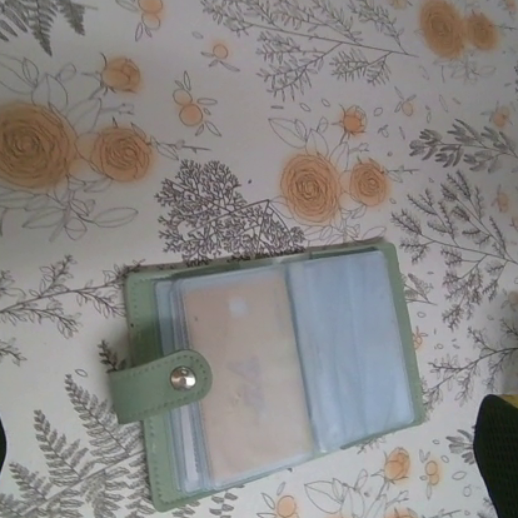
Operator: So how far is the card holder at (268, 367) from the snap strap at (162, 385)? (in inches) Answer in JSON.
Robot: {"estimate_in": 2.4}
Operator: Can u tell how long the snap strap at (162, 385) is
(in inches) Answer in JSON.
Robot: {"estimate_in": 1.7}
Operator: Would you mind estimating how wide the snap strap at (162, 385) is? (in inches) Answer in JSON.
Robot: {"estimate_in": 0.8}
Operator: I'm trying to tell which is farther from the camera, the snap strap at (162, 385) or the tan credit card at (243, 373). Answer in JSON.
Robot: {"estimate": "tan credit card"}
